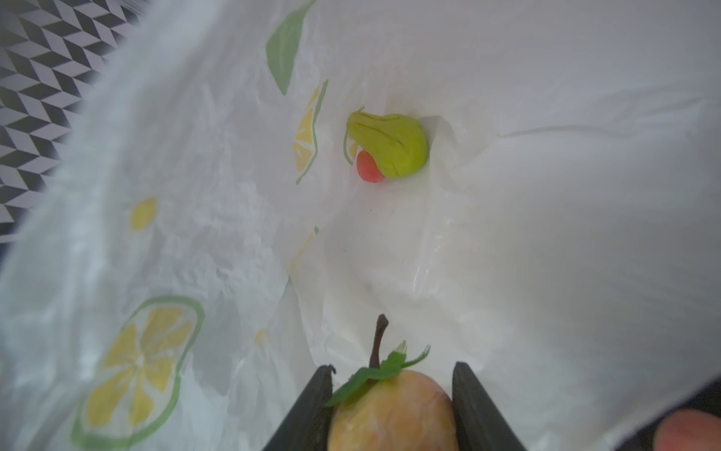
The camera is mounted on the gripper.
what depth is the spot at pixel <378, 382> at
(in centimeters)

7.6

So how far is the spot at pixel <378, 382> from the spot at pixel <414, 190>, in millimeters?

228

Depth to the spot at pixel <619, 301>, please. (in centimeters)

15.6

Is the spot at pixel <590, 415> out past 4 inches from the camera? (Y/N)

Y.

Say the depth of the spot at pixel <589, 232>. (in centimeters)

17.4

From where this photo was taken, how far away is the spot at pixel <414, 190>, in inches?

11.1

